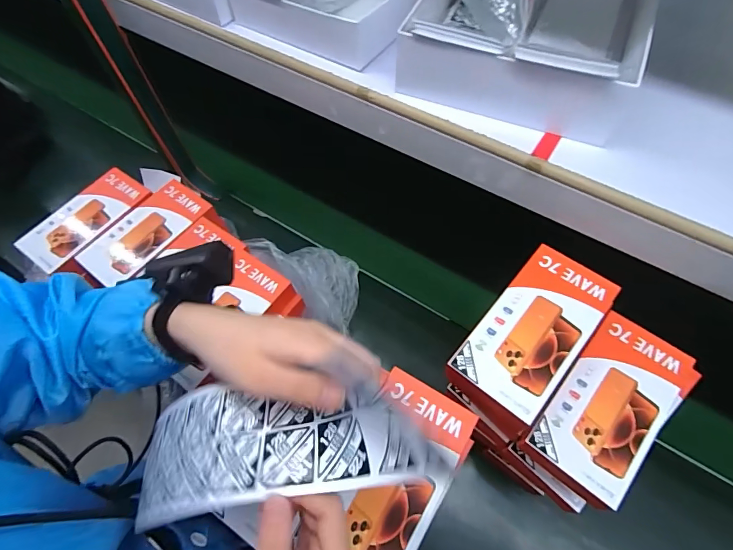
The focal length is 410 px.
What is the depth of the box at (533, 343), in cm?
42.8
